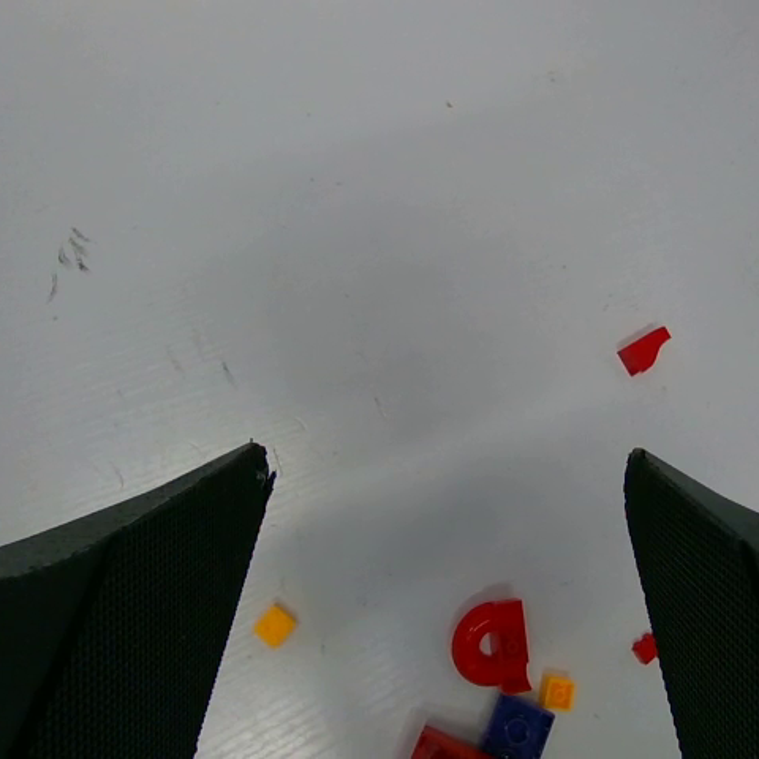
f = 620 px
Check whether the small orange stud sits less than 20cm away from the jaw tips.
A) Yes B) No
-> B)
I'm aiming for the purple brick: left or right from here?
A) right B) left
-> A)
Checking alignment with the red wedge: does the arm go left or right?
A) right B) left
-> A)
